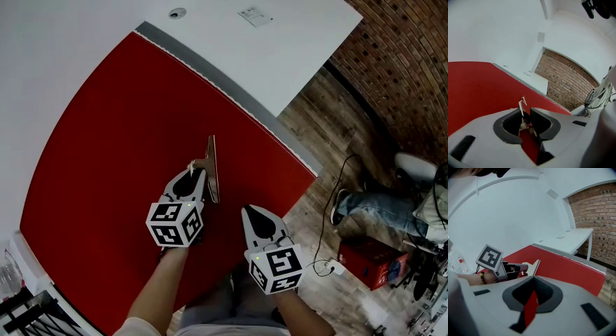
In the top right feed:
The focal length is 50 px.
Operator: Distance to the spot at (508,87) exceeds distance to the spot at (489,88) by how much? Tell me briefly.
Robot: Approximately 7 cm.
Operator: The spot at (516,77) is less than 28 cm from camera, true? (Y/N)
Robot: N
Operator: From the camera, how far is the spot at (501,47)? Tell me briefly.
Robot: Its depth is about 41 cm.
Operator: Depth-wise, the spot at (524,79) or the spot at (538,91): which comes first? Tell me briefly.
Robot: The spot at (538,91).
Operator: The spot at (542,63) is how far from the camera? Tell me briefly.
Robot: Around 128 cm.
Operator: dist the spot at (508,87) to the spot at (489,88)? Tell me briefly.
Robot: That's roughly 9 cm.
